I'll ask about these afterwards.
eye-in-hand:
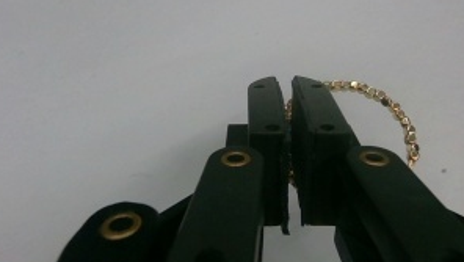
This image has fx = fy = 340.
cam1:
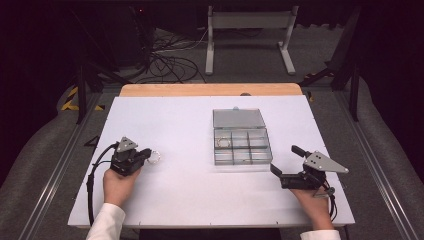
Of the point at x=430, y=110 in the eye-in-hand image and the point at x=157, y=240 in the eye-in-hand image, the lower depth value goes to the point at x=157, y=240 in the eye-in-hand image.
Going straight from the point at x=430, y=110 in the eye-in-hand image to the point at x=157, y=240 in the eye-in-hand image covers 14.3 centimeters.
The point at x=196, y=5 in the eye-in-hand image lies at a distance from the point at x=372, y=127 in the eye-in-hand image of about 11.8 centimeters.
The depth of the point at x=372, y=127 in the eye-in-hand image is 15.2 centimeters.
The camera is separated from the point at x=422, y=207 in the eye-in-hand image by 5.9 centimeters.
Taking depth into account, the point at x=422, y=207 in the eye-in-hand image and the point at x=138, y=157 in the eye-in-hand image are 12.0 centimeters apart.
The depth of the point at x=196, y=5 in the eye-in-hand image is 19.5 centimeters.
